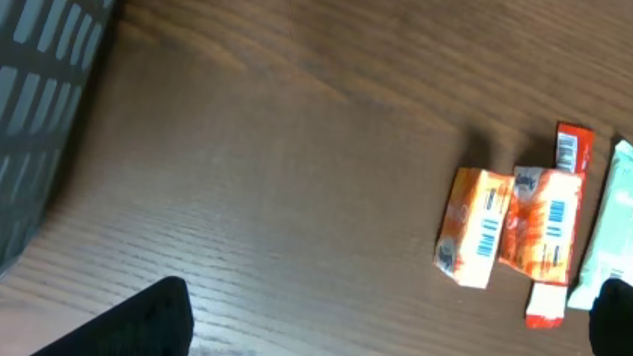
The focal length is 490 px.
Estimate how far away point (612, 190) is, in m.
0.377
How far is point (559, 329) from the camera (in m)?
0.381
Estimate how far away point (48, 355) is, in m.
0.063
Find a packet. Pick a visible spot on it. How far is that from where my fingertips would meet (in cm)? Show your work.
Where the fingertips would meet: at (382, 305), depth ≈ 9.5 cm
Packet: at (480, 198), depth ≈ 31.4 cm
Forward = object depth - fingertip depth = 31.4 - 9.5 = 21.9 cm
Right of the fingertips ≈ 6.0 cm
Down from the fingertips ≈ 0.9 cm
Distance = √(forward² + right² + down²) = √(21.9² + 6.0² + 0.9²) = 22.7 cm
